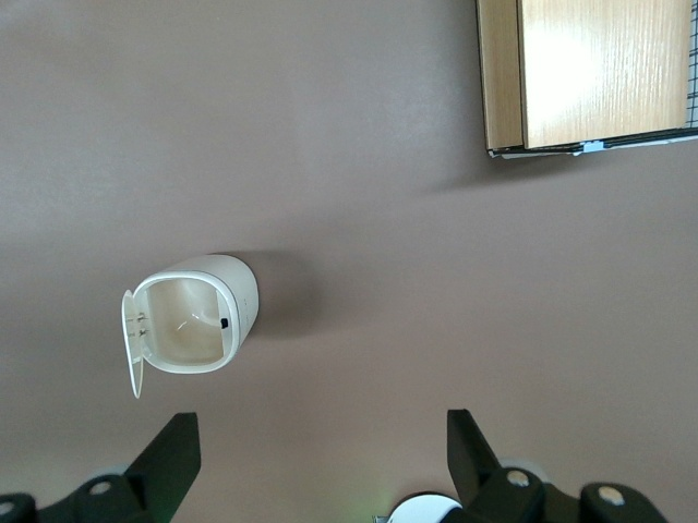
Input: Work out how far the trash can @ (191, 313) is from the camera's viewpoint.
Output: The depth is 609 mm.
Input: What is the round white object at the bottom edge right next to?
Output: The right black gripper finger
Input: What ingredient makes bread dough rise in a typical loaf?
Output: Yeast
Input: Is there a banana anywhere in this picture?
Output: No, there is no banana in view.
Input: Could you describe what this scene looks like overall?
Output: A small white container with its hinged lid open sits on a plain greyish-brown surface. A light wood-grain object with dark edging is in the upper right corner, and black gripper fingers reach in from the bottom. Part of a round white object also shows at the bottom edge.
